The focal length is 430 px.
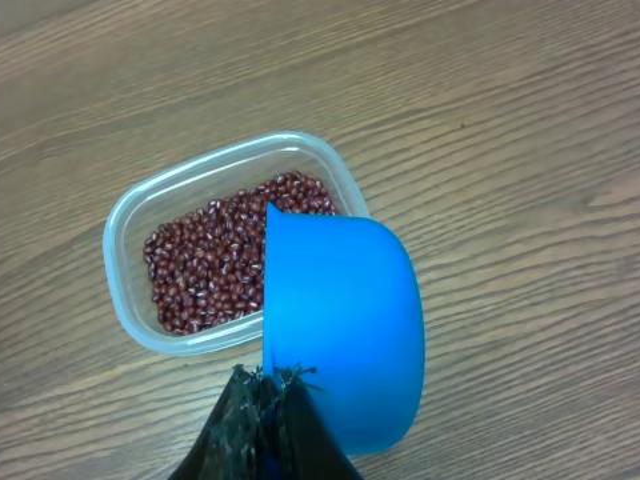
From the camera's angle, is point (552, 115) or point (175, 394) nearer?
point (175, 394)

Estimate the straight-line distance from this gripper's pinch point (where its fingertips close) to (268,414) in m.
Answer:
0.018

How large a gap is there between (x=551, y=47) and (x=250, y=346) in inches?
13.54

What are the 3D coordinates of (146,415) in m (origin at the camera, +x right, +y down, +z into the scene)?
(-0.120, 0.121, 0.286)

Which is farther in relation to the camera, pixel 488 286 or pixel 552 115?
pixel 552 115

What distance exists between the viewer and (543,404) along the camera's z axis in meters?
0.284

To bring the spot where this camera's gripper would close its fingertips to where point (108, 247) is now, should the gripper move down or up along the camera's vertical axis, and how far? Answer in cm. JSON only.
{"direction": "up", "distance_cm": 3.0}

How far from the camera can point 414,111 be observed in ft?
1.183

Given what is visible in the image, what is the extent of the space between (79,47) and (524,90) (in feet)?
1.339

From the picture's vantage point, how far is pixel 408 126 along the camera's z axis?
35.6 centimetres

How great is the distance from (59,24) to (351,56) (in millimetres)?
300

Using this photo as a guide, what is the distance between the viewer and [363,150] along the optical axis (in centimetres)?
35.0

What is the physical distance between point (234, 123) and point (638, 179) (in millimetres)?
308

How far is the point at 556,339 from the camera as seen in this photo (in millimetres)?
297

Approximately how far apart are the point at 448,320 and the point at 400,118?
0.165 meters

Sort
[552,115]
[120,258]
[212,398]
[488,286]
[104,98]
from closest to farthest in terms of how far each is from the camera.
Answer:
[120,258] → [212,398] → [488,286] → [552,115] → [104,98]

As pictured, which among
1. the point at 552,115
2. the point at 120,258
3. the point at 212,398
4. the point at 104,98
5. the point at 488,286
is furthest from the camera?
the point at 104,98

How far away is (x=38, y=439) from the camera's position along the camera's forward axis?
0.282 meters

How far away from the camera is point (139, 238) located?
27.9 cm

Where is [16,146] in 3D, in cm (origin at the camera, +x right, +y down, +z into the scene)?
(-27.6, -8.6, 36.5)

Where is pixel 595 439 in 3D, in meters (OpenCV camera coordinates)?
(0.165, 0.120, 0.277)

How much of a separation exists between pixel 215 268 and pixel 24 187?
214mm

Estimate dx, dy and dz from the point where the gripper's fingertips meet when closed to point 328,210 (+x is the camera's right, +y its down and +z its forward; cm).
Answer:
(1.5, -5.4, 19.4)

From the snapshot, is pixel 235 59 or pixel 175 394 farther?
pixel 235 59

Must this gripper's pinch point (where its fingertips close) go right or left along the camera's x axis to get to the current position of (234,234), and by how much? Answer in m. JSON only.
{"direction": "left", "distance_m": 0.048}

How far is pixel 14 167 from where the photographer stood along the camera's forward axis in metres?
0.357

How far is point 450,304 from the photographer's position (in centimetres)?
30.6
